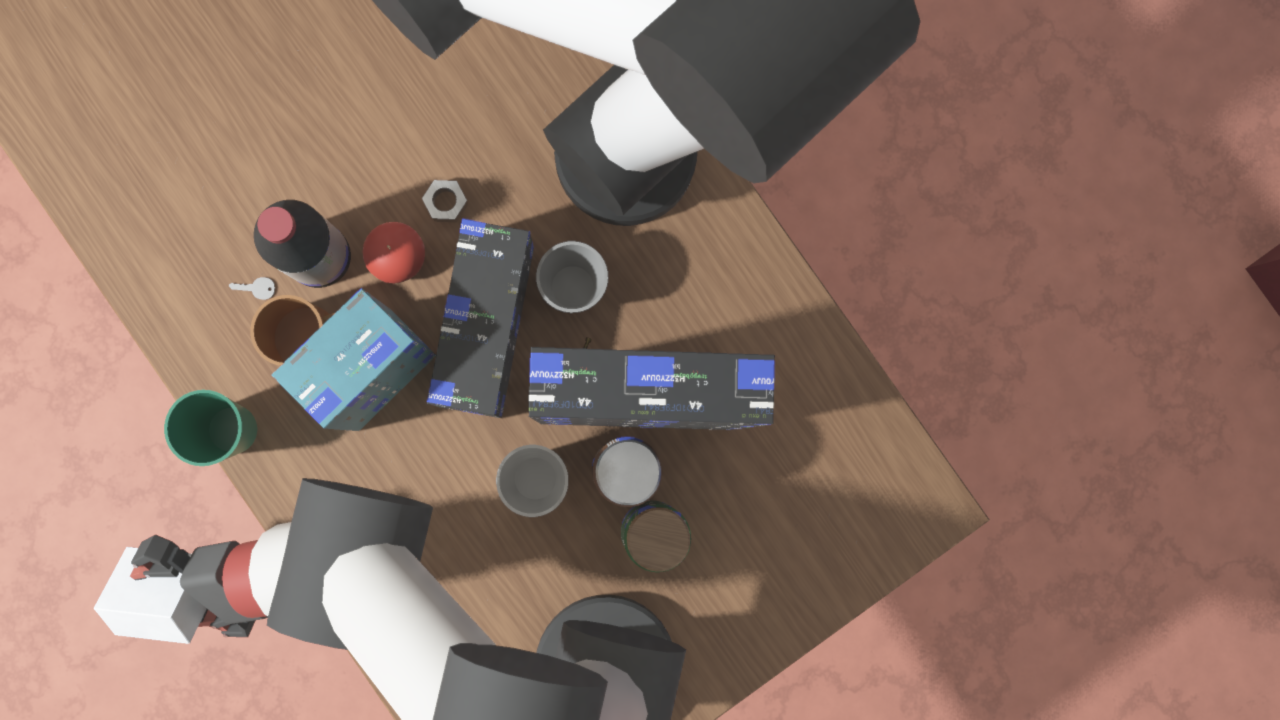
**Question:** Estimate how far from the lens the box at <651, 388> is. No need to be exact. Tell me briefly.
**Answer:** The camera is 1.0 metres from the box at <651, 388>.

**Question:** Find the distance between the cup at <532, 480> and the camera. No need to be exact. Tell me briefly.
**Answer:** Roughly 1.3 metres.

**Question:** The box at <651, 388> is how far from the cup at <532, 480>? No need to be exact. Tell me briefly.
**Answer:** Somewhere around 0.3 metres.

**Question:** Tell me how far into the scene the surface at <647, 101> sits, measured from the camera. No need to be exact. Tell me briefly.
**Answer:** I'd estimate 0.9 metres.

